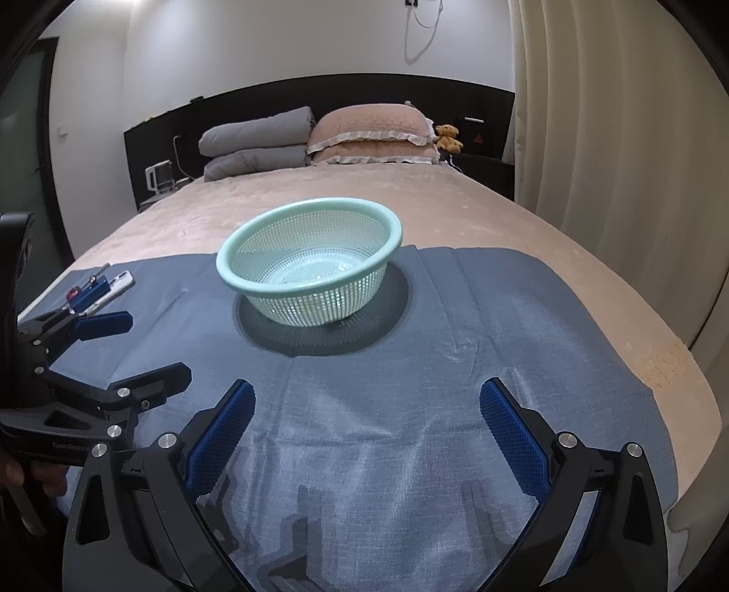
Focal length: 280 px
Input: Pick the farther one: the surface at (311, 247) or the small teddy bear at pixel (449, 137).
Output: small teddy bear at pixel (449, 137)
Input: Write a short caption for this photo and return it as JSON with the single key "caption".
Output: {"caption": "A plastic basket on a bed, seen from between gripper jaws"}
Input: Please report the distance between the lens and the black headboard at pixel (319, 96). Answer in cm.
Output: 138.3
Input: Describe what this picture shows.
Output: A mint-green plastic basket sits on a grey-blue cloth spread over a bed, with black gripper jaws in the foreground and pillows and a curtain behind.
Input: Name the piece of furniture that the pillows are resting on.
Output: The bed
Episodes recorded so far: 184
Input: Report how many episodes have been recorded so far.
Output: So far, 184 episodes have been recorded.
